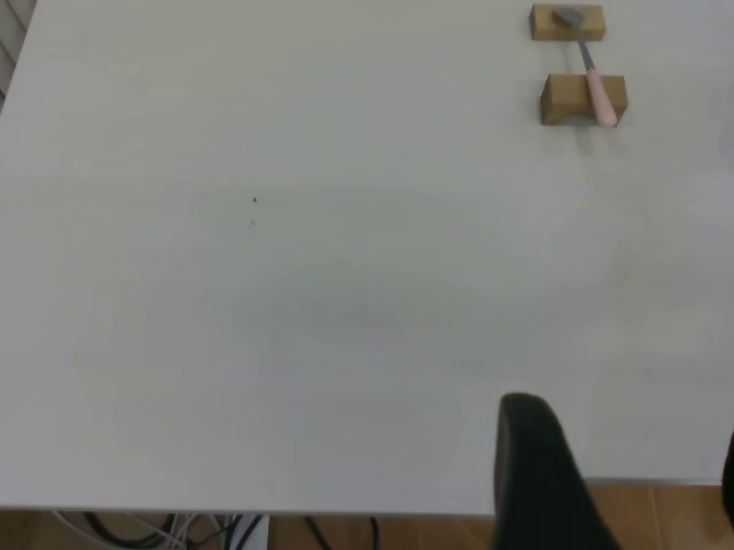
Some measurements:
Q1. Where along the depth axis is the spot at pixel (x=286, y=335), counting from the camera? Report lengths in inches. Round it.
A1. 19 in

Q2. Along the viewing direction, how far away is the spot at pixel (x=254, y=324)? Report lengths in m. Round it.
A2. 0.50 m

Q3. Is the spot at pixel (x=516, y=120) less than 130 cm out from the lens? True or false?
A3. true

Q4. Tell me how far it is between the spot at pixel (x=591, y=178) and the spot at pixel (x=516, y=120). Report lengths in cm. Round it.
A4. 8 cm

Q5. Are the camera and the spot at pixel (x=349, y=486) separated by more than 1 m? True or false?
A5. false

